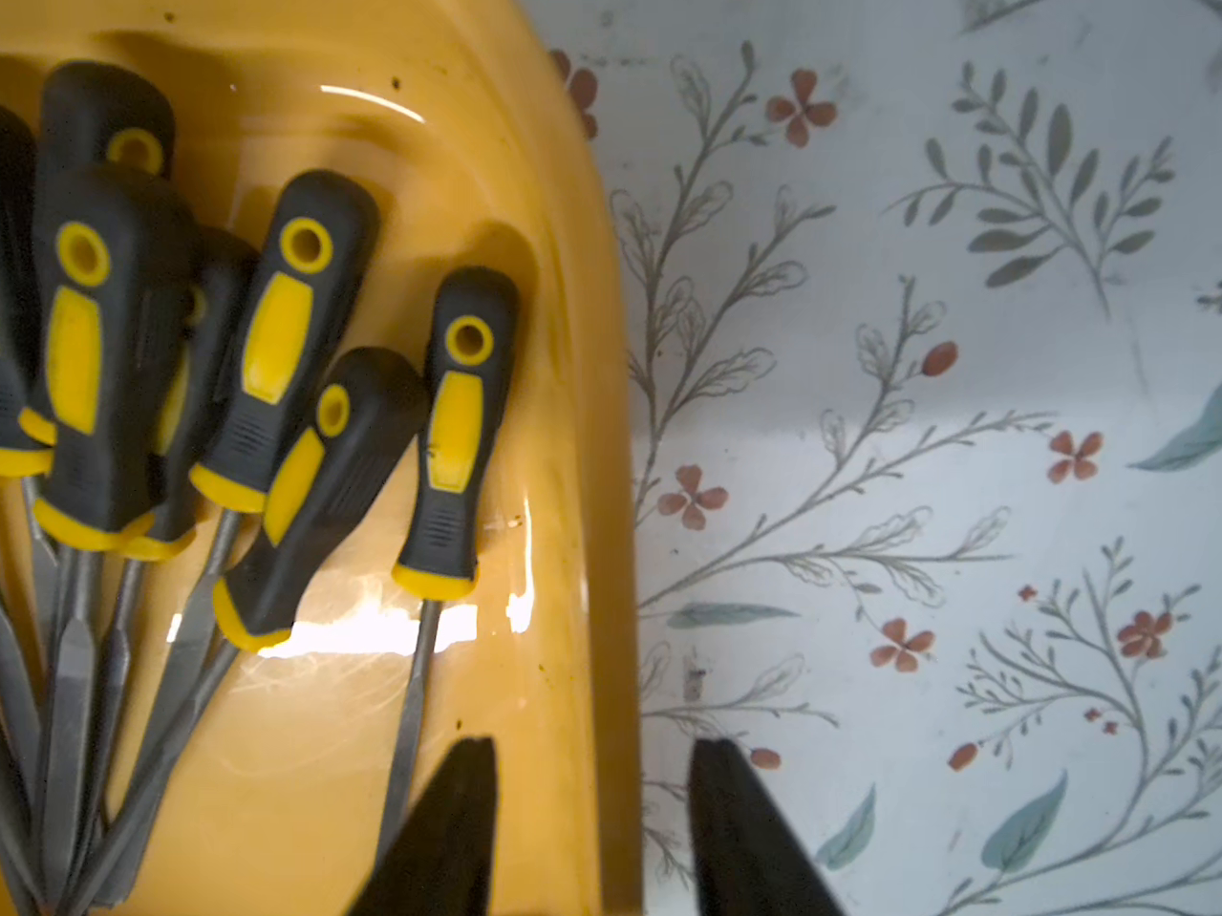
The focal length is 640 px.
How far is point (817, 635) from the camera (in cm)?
15.2
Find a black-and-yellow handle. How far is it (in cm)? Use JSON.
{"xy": [344, 455], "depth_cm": 11.1}
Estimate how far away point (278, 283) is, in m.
0.110
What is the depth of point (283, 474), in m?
0.117
